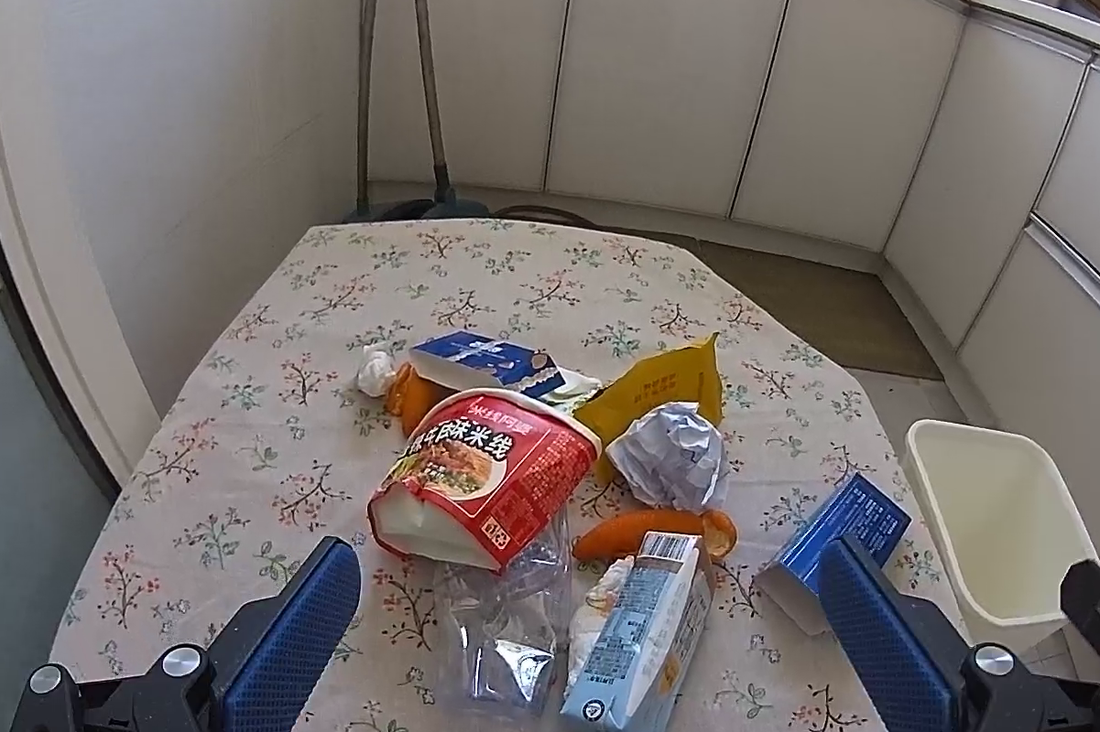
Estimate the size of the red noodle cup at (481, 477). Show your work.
Real span ≈ 10.9 cm
Opposite edges: (424, 556), (538, 400)
Span in the image = sqrt((538 - 424)^2 + (556 - 400)^2) = 193 px
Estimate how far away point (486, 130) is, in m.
1.054
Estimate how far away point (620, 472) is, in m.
0.398
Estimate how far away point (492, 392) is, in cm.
33.2
